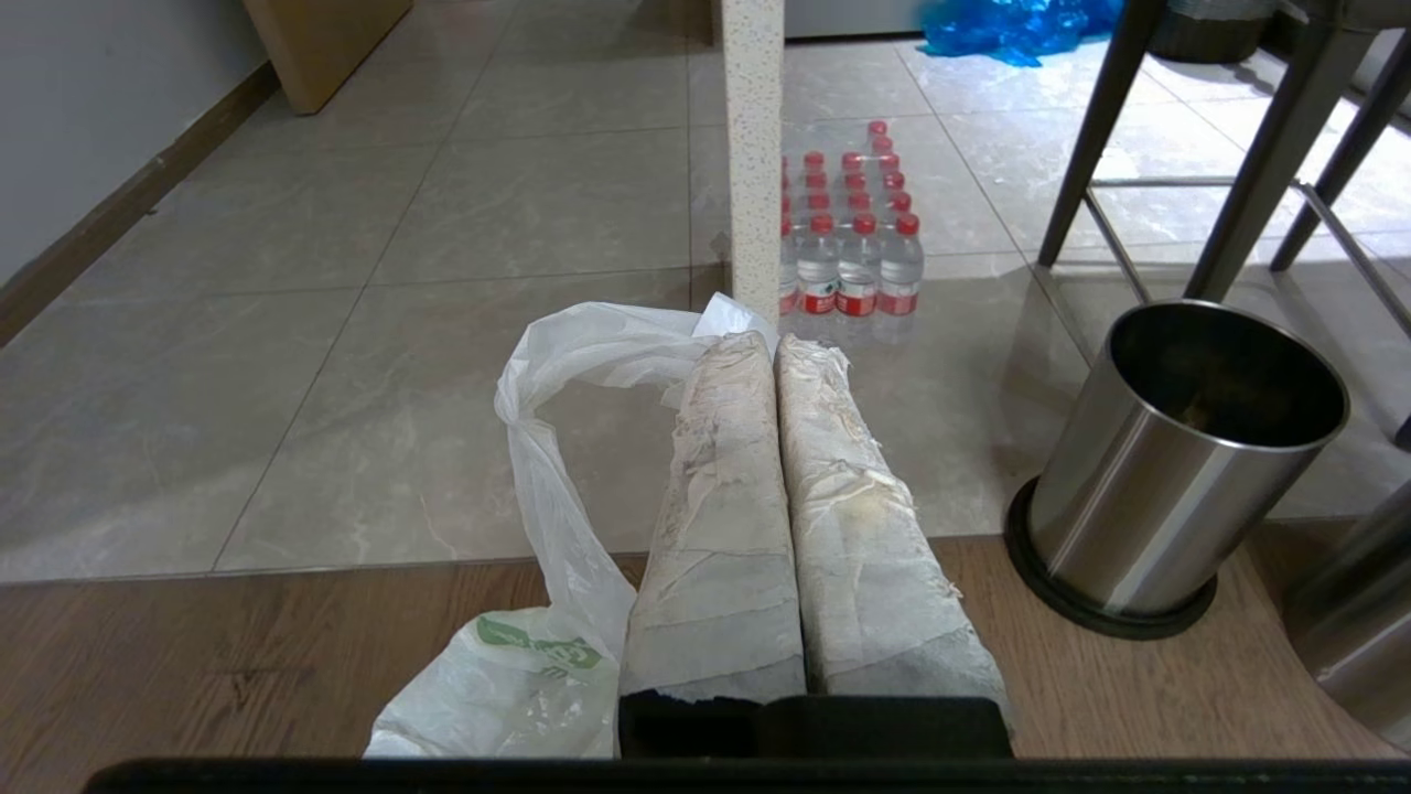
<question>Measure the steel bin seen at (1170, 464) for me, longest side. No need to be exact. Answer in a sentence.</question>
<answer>I'd put the steel bin seen at (1170, 464) at 33 cm.</answer>
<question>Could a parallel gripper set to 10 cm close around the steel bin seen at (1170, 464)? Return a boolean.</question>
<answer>false</answer>
